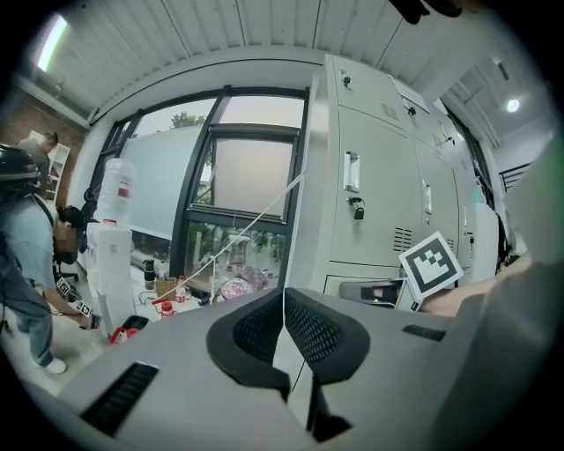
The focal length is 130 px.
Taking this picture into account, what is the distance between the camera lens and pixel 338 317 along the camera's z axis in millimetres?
61

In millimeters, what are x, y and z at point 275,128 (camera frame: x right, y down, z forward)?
(-68, -864, 1080)

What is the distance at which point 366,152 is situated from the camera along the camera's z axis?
30.4cm

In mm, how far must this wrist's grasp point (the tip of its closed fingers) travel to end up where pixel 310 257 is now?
225

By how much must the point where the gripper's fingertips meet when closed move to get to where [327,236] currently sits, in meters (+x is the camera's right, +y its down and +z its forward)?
(0.090, -0.021, 0.176)

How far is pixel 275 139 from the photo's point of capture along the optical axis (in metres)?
1.15

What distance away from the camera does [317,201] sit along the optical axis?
34.6cm

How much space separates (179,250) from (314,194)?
49.30 inches

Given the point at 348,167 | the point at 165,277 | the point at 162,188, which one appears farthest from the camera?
the point at 162,188

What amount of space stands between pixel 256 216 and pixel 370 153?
842 mm

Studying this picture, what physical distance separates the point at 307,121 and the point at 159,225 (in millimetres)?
1811

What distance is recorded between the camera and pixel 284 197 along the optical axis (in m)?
1.09

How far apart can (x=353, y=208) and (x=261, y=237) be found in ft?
2.98

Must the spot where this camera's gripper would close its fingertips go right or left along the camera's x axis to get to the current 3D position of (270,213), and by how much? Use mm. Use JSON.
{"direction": "left", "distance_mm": 106}

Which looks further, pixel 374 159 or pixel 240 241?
pixel 240 241

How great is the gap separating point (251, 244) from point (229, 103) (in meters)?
1.67

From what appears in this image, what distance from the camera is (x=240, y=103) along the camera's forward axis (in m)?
1.23

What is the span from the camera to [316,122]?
48.5 centimetres

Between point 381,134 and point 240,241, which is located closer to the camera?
point 381,134

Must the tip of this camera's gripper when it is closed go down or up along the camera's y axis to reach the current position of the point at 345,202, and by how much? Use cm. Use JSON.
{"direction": "up", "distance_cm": 10.0}

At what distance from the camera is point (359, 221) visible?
0.949 feet

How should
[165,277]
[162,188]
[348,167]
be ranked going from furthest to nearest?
1. [162,188]
2. [165,277]
3. [348,167]

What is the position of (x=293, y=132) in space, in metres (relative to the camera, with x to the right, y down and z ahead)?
(0.100, -0.808, 1.073)

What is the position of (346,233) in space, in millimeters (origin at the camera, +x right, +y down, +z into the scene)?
(146, 27, 287)

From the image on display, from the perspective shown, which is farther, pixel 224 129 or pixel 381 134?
pixel 224 129

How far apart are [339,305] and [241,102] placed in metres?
1.94

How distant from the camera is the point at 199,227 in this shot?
3.681 ft
